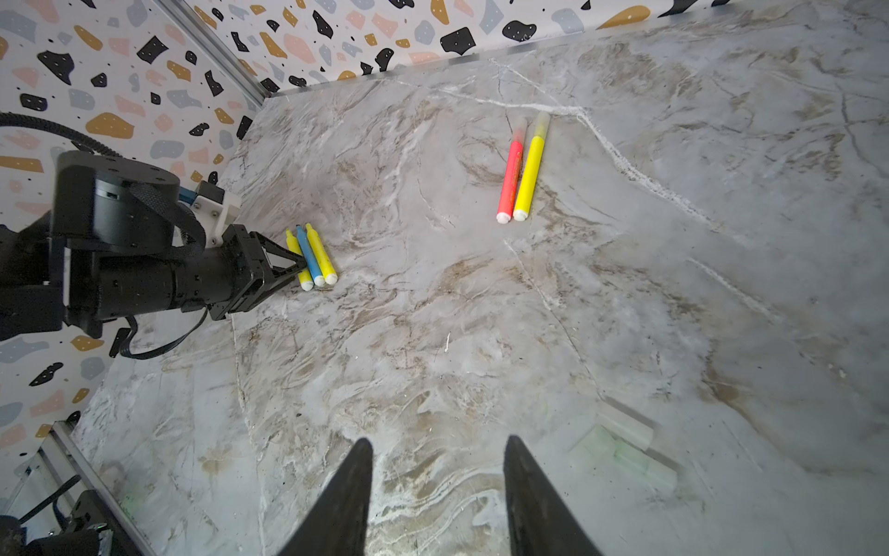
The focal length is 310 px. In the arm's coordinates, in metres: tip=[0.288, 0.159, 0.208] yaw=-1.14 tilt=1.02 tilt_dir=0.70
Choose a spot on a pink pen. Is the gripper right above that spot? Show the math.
Pink pen: at (507, 195)
Going straight down, the gripper lands at: (531, 454)
Error right in the image ≈ 0.013 m (measured in the arm's xy plane; from this camera angle, the point appears left of the landing spot)
Error up in the image ≈ 0.233 m
Image right, in the arm's axes = (cos(yaw), sin(yaw)) = (cos(-1.14), sin(-1.14)) = (0.418, -0.909)
Image up, in the arm's axes = (-sin(yaw), cos(yaw)) = (0.909, 0.418)
Move = error right * image right + error up * image up = 0.013 * (0.418, -0.909) + 0.233 * (0.909, 0.418) = (0.217, 0.086) m
Goal = tip + move = (0.288, 0.159) + (0.217, 0.086) = (0.505, 0.245) m
Length of the move = sqrt(0.217^2 + 0.086^2) = 0.233 m
Lined up (within 0.02 m)? 0.233 >= 0.02, so no
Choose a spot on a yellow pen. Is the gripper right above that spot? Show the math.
Yellow pen: at (532, 165)
Going straight down, the gripper lands at: (531, 454)
Error right in the image ≈ 0.044 m
Error up in the image ≈ 0.261 m
Image right, in the arm's axes = (cos(yaw), sin(yaw)) = (cos(-1.14), sin(-1.14)) = (0.418, -0.909)
Image up, in the arm's axes = (-sin(yaw), cos(yaw)) = (0.909, 0.418)
Move = error right * image right + error up * image up = 0.044 * (0.418, -0.909) + 0.261 * (0.909, 0.418) = (0.256, 0.069) m
Goal = tip + move = (0.288, 0.159) + (0.256, 0.069) = (0.544, 0.228) m
Length of the move = sqrt(0.256^2 + 0.069^2) = 0.265 m
Lined up (within 0.02 m)? 0.265 >= 0.02, so no
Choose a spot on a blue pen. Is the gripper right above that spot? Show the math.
Blue pen: at (301, 232)
Going straight down, the gripper lands at: (531, 454)
Error right in the image ≈ -0.291 m
Error up in the image ≈ 0.276 m
Image right, in the arm's axes = (cos(yaw), sin(yaw)) = (cos(-1.14), sin(-1.14)) = (0.418, -0.909)
Image up, in the arm's axes = (-sin(yaw), cos(yaw)) = (0.909, 0.418)
Move = error right * image right + error up * image up = -0.291 * (0.418, -0.909) + 0.276 * (0.909, 0.418) = (0.129, 0.380) m
Goal = tip + move = (0.288, 0.159) + (0.129, 0.380) = (0.417, 0.539) m
Length of the move = sqrt(0.129^2 + 0.380^2) = 0.401 m
Lined up (within 0.02 m)? 0.401 >= 0.02, so no
